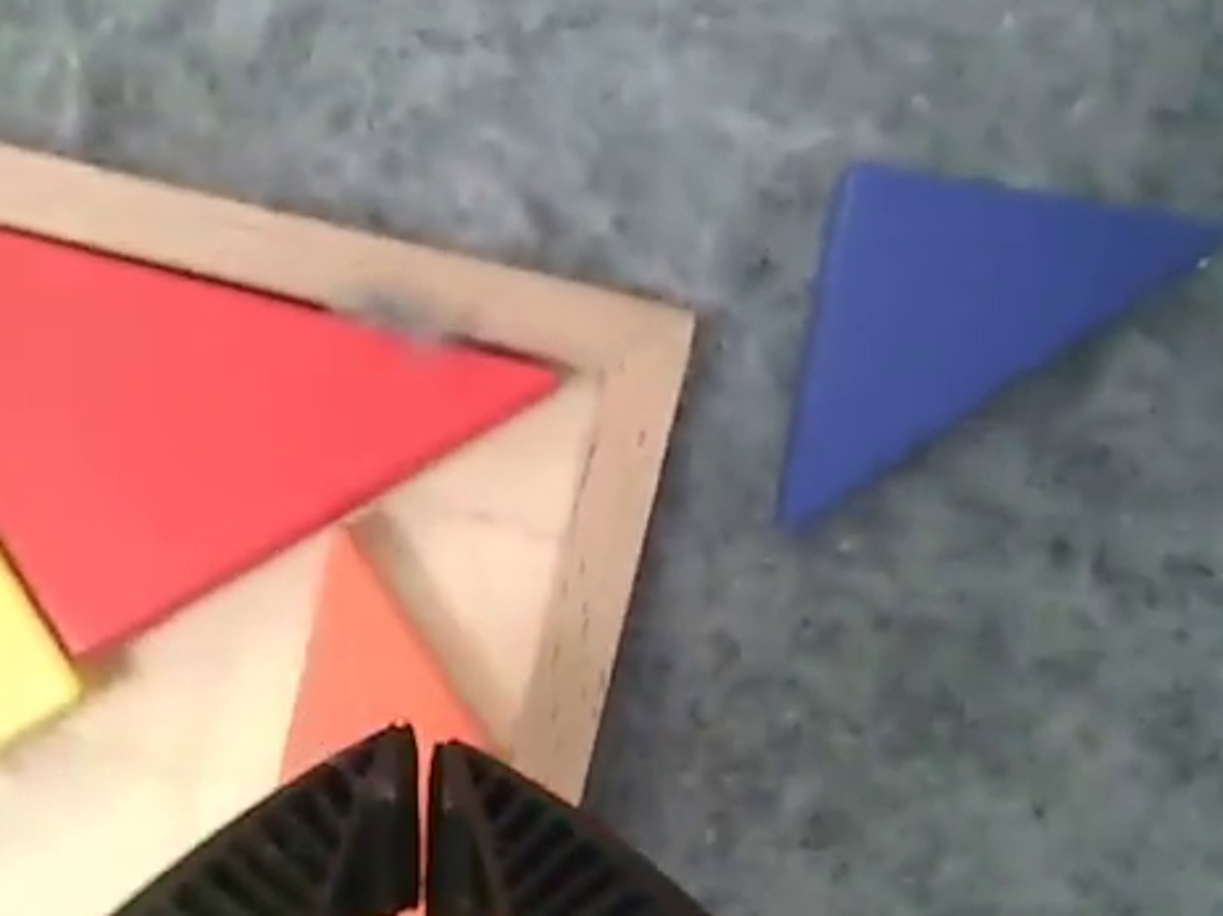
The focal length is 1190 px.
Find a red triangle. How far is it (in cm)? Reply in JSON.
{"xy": [164, 406], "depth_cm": 15.1}
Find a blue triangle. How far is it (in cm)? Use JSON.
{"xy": [935, 327], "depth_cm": 14.9}
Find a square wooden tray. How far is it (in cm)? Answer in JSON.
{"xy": [627, 509], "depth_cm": 15.0}
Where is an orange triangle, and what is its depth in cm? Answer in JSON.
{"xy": [351, 669], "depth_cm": 15.6}
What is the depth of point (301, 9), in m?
0.16
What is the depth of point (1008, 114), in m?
0.15
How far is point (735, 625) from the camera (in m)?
0.16
